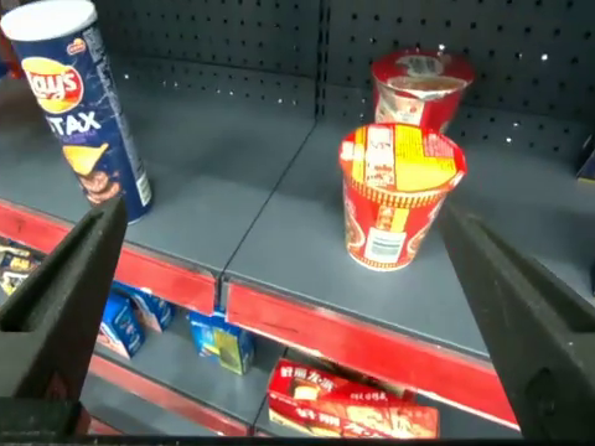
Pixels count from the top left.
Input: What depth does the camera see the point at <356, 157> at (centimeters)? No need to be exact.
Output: 33 cm
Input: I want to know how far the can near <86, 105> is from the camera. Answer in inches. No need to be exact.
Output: 13 in
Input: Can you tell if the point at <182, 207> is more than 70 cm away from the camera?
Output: no
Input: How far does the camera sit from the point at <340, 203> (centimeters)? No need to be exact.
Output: 46 cm
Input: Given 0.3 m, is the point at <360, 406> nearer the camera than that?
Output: no
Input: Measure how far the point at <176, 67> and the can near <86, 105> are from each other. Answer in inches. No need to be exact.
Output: 12 in
